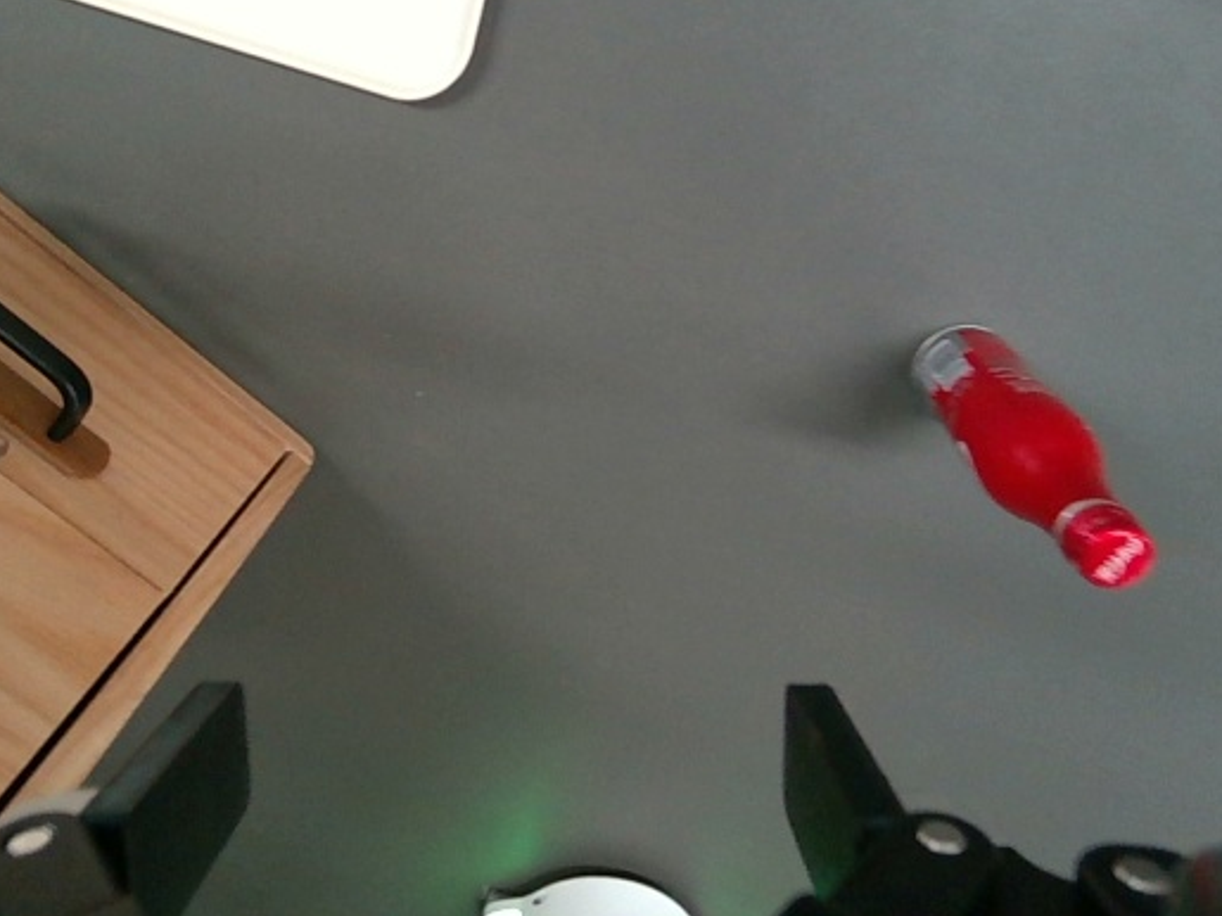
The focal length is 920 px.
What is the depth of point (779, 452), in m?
0.536
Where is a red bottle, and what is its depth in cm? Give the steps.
Position in the image: (1026, 454)
Opposite edges: (993, 500), (1079, 414)
Apparent size = √((1079 - 993)² + (500 - 414)²) = 122 px
Real size ≈ 5.6 cm
Distance from the camera = focal length × real size / apparent size = 920 × 5.6 / 122 = 42.2 cm
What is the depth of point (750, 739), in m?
0.623
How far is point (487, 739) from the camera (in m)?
0.640
